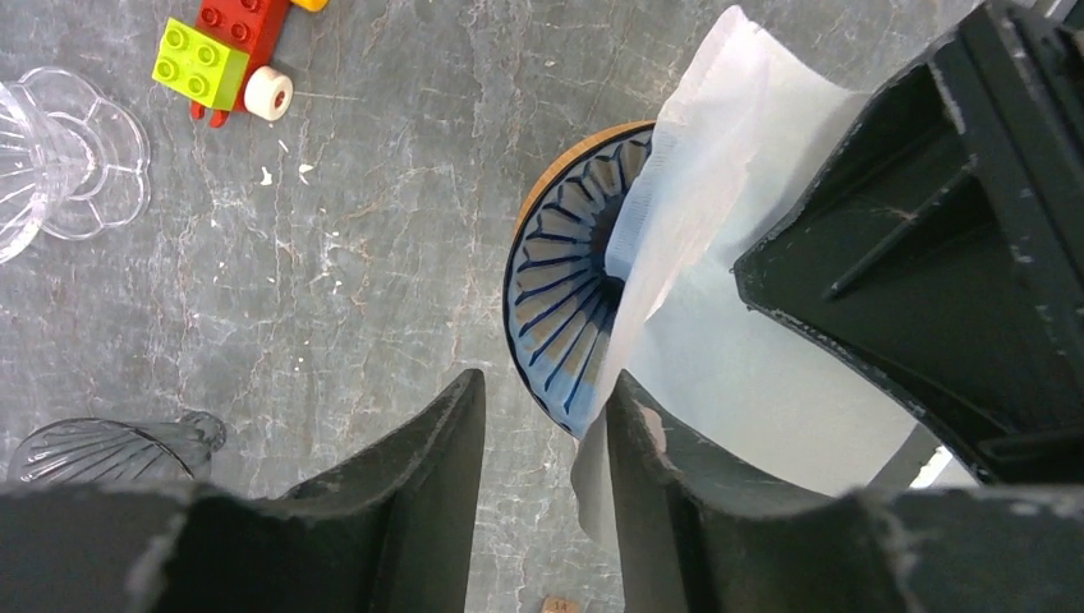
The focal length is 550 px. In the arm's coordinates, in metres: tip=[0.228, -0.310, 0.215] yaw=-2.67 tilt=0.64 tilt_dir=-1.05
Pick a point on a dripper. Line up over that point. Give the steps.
Dripper: pixel (563, 293)
Where the gripper would land: (544, 364)
Error right in the image ≈ 0.005 m
Error up in the image ≈ 0.017 m
Image right, in the arm's axes = (cos(yaw), sin(yaw)) = (cos(-2.67), sin(-2.67)) = (-0.891, -0.454)
Image up, in the arm's axes = (-sin(yaw), cos(yaw)) = (0.454, -0.891)
Move = error right × image right + error up × image up = 0.005 × (-0.891, -0.454) + 0.017 × (0.454, -0.891) = (0.003, -0.017) m
Goal = tip + move = (0.228, -0.310) + (0.003, -0.017) = (0.231, -0.327) m
Length of the move = √(0.003² + (-0.017)²) = 0.017 m
Lined up to begin with (within 0.02 m)? 0.017 < 0.02, so yes
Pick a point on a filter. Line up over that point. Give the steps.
Filter: pixel (717, 293)
Where the gripper would land: (544, 364)
Error right in the image ≈ 0.048 m
Error up in the image ≈ 0.021 m
Image right, in the arm's axes = (cos(yaw), sin(yaw)) = (cos(-2.67), sin(-2.67)) = (-0.891, -0.454)
Image up, in the arm's axes = (-sin(yaw), cos(yaw)) = (0.454, -0.891)
Move = error right × image right + error up × image up = 0.048 × (-0.891, -0.454) + 0.021 × (0.454, -0.891) = (-0.033, -0.041) m
Goal = tip + move = (0.228, -0.310) + (-0.033, -0.041) = (0.195, -0.351) m
Length of the move = √((-0.033)² + (-0.041)²) = 0.053 m
Lined up to begin with (within 0.02 m)? 0.053 ≥ 0.02, so no
